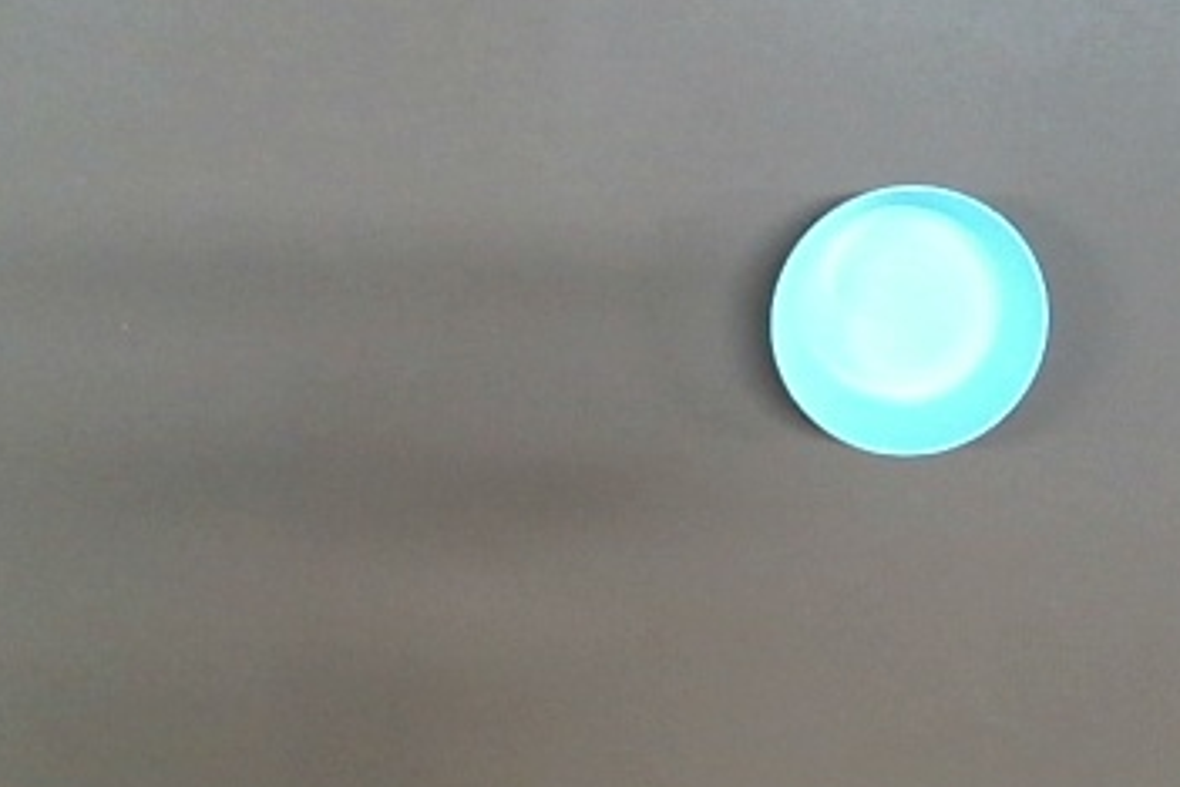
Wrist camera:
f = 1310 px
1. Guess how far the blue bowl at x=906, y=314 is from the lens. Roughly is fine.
I'd say 60 centimeters.
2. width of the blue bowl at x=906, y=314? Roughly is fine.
It's about 12 centimeters across.
